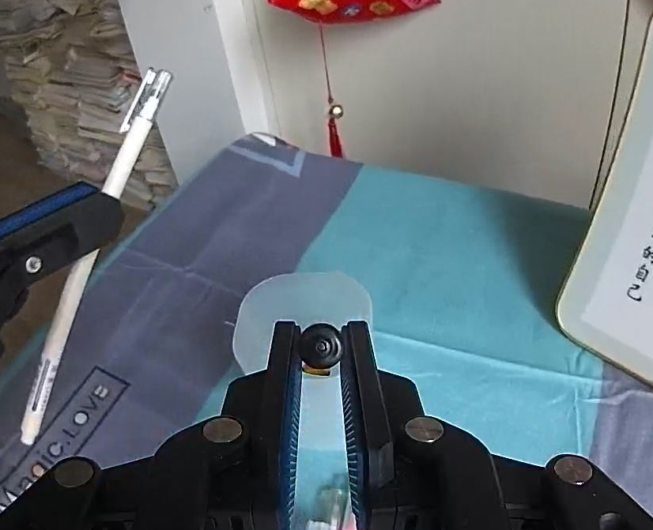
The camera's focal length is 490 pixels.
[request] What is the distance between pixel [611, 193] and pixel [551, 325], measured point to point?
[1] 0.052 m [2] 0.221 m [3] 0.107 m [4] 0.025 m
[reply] 3
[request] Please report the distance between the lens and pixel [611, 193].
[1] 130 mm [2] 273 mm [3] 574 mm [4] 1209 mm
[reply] 2
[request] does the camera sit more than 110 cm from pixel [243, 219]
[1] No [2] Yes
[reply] 1
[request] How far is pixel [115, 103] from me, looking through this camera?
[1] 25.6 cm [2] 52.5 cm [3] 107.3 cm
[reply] 3
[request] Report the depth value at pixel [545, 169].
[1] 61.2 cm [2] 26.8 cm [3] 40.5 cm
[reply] 1
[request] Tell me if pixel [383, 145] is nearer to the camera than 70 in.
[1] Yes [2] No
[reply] 1
